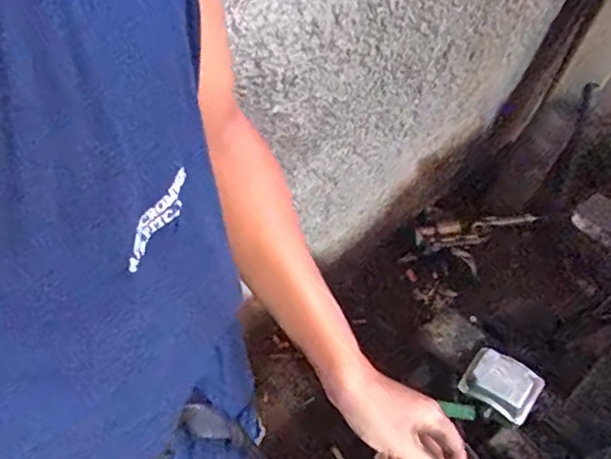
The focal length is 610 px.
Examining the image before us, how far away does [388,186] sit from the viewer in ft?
4.854

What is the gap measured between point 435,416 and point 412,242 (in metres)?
1.120

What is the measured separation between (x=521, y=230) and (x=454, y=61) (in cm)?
47.8

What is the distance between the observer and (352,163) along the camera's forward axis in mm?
1289

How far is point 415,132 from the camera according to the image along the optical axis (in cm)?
138.5

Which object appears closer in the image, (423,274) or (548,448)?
(548,448)

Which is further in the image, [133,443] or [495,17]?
[495,17]

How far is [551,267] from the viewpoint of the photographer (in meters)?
1.485

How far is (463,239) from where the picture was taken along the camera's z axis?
157.7cm

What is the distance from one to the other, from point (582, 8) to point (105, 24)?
63.19 inches

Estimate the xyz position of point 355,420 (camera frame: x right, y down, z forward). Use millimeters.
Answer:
(42, 160, 512)

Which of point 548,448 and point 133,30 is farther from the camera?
point 548,448

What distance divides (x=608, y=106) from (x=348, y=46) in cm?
118.2

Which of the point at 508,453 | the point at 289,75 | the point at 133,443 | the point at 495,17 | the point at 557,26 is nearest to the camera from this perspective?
the point at 133,443

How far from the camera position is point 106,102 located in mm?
231

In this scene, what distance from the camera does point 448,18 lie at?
1174 mm

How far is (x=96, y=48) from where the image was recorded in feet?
0.732

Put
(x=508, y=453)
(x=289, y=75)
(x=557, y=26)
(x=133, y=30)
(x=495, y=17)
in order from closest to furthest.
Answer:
(x=133, y=30)
(x=508, y=453)
(x=289, y=75)
(x=495, y=17)
(x=557, y=26)

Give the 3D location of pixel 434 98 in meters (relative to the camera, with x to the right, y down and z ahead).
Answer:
(0.284, -0.289, 1.350)

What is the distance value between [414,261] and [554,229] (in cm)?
34.8

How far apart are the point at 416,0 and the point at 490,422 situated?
2.318 feet

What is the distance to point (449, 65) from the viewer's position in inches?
51.48

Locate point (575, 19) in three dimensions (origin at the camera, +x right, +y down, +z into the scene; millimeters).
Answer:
(695, -540, 1578)
